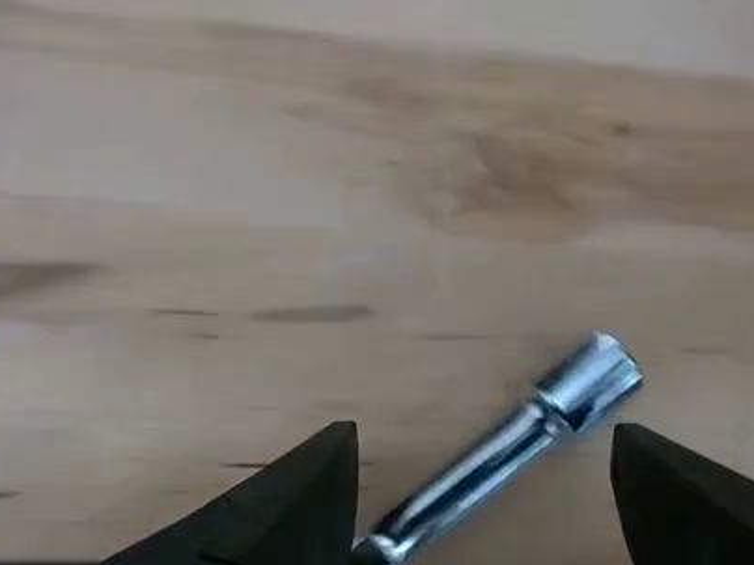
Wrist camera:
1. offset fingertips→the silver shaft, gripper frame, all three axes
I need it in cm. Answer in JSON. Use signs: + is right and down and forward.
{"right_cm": 2, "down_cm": -1, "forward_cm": 1}
